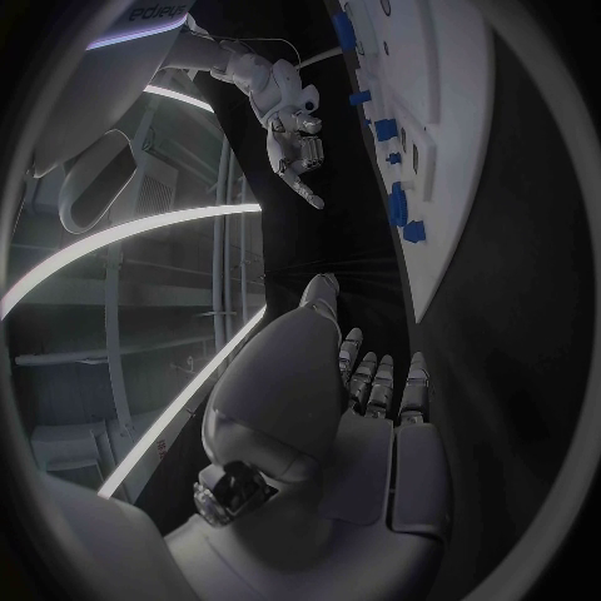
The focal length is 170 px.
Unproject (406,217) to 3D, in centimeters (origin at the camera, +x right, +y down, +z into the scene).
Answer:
(13.9, -9.2, 19.7)

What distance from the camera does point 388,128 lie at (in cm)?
14.2

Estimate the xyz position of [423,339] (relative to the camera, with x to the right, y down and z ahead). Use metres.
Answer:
(0.165, 0.041, 0.199)

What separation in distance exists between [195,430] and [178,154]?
293.4cm

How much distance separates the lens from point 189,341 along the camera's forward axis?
2.002m

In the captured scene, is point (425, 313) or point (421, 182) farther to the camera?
point (425, 313)

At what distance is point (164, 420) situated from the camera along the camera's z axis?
1.028 meters

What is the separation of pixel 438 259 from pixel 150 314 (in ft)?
8.064

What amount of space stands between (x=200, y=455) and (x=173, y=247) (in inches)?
81.86

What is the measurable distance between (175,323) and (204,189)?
1738 millimetres

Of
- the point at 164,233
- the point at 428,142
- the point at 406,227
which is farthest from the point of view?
the point at 164,233

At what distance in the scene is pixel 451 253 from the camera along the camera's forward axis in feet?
0.322

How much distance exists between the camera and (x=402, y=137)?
123 mm

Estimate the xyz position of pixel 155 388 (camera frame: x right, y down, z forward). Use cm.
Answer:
(-185.3, 87.3, 157.7)

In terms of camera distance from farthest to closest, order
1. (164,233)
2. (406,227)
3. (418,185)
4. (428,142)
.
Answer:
1. (164,233)
2. (406,227)
3. (418,185)
4. (428,142)

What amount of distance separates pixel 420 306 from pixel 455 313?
0.090 metres

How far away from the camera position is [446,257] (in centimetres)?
10.4

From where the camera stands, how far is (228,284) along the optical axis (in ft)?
7.438

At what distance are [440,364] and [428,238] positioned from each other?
0.105 meters

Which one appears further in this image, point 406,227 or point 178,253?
point 178,253

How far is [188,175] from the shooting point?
2019mm

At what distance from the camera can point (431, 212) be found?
0.118 m

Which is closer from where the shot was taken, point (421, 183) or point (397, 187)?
point (421, 183)
